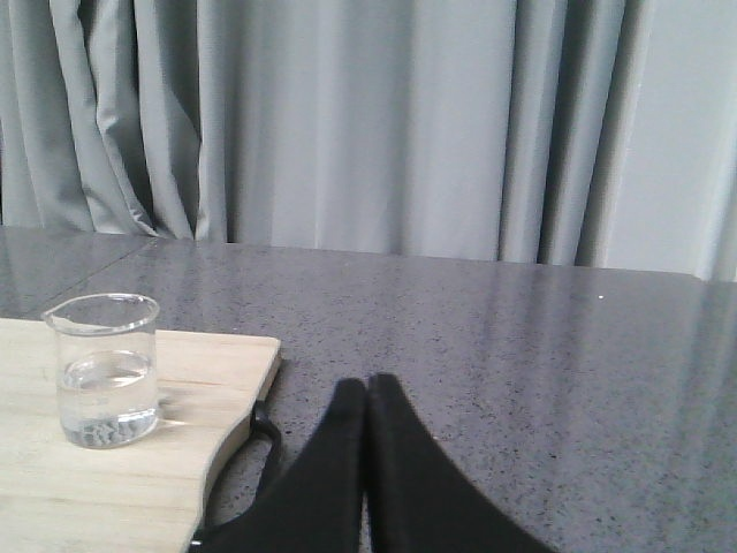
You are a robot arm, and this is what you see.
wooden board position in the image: (139, 485)
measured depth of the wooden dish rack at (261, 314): Not in frame
